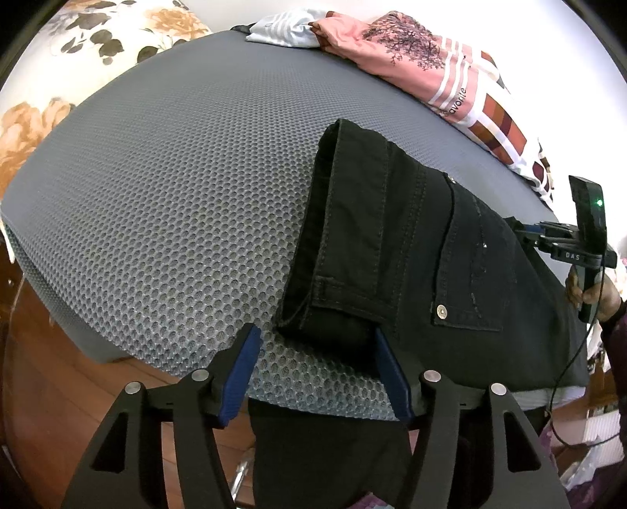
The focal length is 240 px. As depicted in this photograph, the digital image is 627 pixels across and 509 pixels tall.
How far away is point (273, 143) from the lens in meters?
0.19

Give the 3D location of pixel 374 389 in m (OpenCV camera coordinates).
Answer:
(0.035, 0.074, 0.126)

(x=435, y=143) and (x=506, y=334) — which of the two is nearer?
(x=506, y=334)

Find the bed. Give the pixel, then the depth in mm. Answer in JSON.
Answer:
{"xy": [164, 203], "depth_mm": 134}

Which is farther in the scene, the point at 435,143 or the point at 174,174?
the point at 435,143

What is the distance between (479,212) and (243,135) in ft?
0.71

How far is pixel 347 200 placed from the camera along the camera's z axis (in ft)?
0.40

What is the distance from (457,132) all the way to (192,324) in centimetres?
53.1

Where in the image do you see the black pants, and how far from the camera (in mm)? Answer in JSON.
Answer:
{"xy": [411, 250], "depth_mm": 134}

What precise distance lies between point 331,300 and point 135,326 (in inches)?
4.14

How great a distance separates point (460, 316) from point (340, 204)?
0.12 meters

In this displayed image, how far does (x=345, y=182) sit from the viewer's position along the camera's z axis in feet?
0.40

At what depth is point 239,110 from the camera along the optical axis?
19.4 centimetres

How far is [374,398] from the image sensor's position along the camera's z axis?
123 millimetres

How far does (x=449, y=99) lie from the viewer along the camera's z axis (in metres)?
0.32

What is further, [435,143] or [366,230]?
[435,143]

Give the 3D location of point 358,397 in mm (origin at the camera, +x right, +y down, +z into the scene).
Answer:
(25, 76, 120)

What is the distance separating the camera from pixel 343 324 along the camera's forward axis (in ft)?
0.34

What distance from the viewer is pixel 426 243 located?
0.14 m
